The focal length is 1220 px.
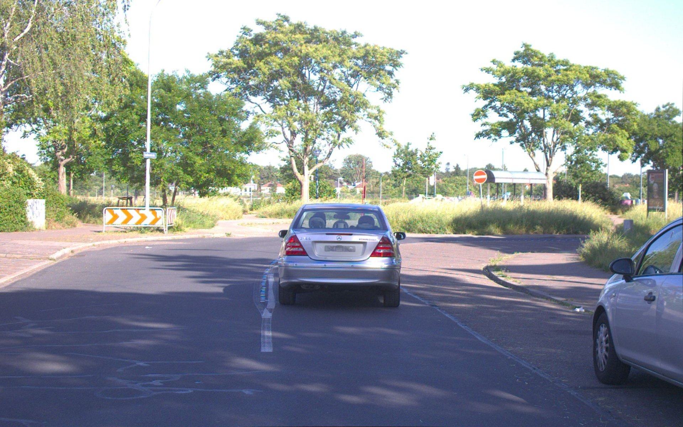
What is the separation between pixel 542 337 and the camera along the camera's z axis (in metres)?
13.7

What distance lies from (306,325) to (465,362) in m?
3.41

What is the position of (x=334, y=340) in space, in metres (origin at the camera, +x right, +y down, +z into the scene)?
(-0.05, 1.39, 13.01)

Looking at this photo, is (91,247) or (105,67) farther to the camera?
(105,67)

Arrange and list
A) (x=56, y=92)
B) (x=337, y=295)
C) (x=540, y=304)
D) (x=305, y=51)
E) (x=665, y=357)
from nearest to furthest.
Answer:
(x=665, y=357) → (x=337, y=295) → (x=540, y=304) → (x=56, y=92) → (x=305, y=51)

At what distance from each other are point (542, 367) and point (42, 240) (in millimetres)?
27073

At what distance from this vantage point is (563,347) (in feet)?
42.1

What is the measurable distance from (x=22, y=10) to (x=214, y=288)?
77.8 ft

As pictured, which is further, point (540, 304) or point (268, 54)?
point (268, 54)

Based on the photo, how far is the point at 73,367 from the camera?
1076cm

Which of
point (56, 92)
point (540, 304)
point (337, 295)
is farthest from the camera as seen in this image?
point (56, 92)

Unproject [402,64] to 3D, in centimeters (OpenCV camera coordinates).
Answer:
(384, -875, 7418)

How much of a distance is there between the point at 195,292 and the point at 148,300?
1460mm

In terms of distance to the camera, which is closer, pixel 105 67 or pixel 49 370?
pixel 49 370

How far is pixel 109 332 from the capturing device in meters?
13.5

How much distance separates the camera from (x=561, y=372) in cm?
1085

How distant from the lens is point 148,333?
13.5m

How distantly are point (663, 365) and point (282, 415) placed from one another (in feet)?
8.98

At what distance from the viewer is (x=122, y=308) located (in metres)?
16.3

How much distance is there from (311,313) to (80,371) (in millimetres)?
5726

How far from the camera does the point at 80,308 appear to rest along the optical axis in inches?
650

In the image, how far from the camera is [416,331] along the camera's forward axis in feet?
46.0

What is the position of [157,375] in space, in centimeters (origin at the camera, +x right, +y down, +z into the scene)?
(-152, 138, 1018)
